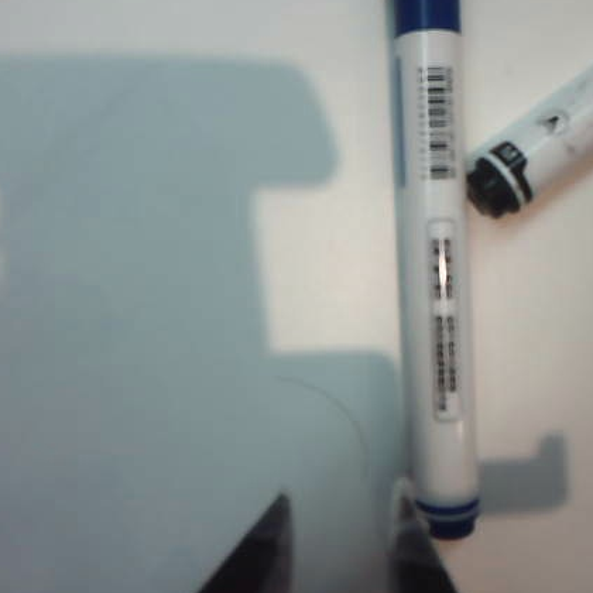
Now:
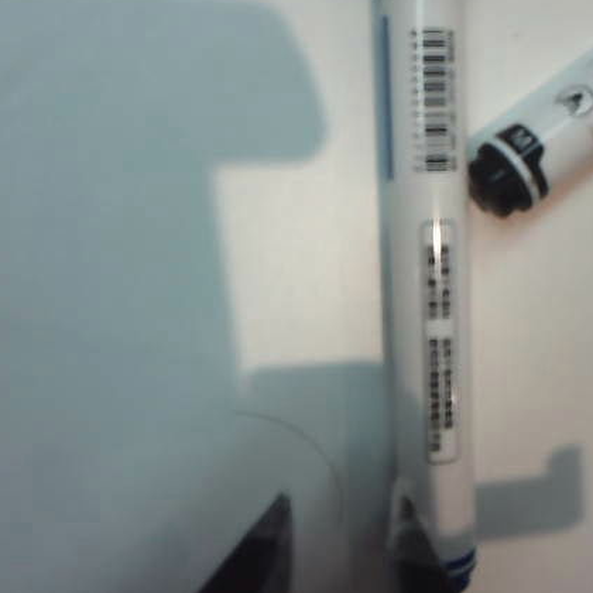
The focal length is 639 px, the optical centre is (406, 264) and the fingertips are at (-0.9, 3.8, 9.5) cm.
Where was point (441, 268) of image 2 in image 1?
[444, 257]
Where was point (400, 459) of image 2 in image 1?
[414, 419]
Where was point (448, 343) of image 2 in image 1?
[451, 320]
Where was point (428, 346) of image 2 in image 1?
[435, 322]
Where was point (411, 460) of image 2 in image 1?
[422, 420]
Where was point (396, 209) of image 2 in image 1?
[407, 209]
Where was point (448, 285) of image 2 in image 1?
[450, 272]
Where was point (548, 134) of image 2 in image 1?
[530, 150]
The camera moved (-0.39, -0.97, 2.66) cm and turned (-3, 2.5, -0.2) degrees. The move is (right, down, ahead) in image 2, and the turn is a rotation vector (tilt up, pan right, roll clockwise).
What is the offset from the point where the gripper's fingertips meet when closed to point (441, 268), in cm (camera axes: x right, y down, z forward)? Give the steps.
Match in image 1: (444, 257)
Lens distortion: small
Corrected for the turn = (444, 257) rotated by (3, -2.5, 0.2) degrees = (416, 224)
Shift in y = 224 - 268 = -44 px
Pixels from centre = 224 - 264 = -40 px
Depth = (focal length * move down - pixels from centre * move ahead) / shift = (639 * (-0.97) - (-40) * 2.66) / (-44) = (-619.83 - (-106.4)) / (-44) = -513.43 / (-44) = 11.7 cm
Right of the camera = (x - centre x) * depth / focal length = (441 - 406) * 11.7 / 639 = 0.6 cm
Down from the camera = (y - centre y) * depth / focal length = (268 - 264) * 11.7 / 639 = 0.1 cm
From the fingertips = (right, down, depth) - fingertips = (0.6, 0.1, 11.7) - (-0.9, 3.8, 9.5) = (1.5, -3.7, 2.2) cm
Between the fingers? no
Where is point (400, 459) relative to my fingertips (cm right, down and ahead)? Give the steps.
Match in image 1: (414, 419)
Lens distortion: small
Corrected for the turn = (414, 419) rotated by (3, -2.5, 0.2) degrees = (386, 384)
Shift in y = 384 - 459 = -75 px
Pixels from centre = 384 - 264 = 120 px
Depth = (focal length * move down - pixels from centre * move ahead) / shift = (639 * (-0.97) - 120 * 2.66) / (-75) = (-619.83 - 319.2) / (-75) = -939.03 / (-75) = 12.5 cm
Right of the camera = (x - centre x) * depth / focal length = (400 - 406) * 12.5 / 639 = -0.1 cm
Down from the camera = (y - centre y) * depth / focal length = (459 - 264) * 12.5 / 639 = 3.8 cm
From the fingertips = (right, down, depth) - fingertips = (-0.1, 3.8, 12.5) - (-0.9, 3.8, 9.5) = (0.8, 0.0, 3.0) cm
Between the fingers? no
